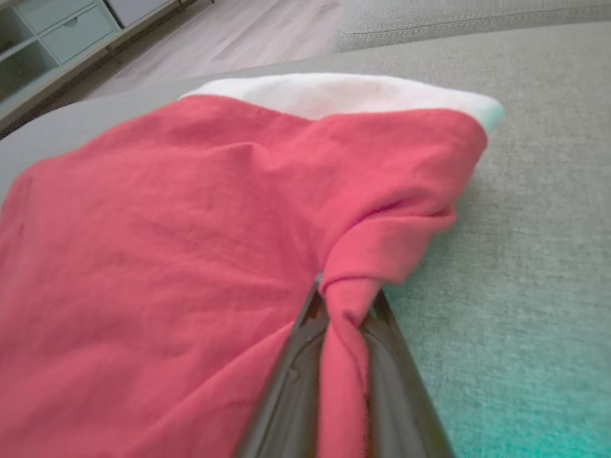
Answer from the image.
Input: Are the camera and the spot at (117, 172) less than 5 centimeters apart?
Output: Nope.
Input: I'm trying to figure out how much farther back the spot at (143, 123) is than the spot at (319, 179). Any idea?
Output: 3.1 centimeters.
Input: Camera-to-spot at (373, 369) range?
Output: 6.3 centimeters.
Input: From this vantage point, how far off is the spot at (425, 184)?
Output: 8.2 centimeters.
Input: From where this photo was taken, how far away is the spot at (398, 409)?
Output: 5.4 centimeters.
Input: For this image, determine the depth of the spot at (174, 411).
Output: 6.9 centimeters.
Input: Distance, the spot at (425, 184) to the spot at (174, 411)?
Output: 8.1 centimeters.
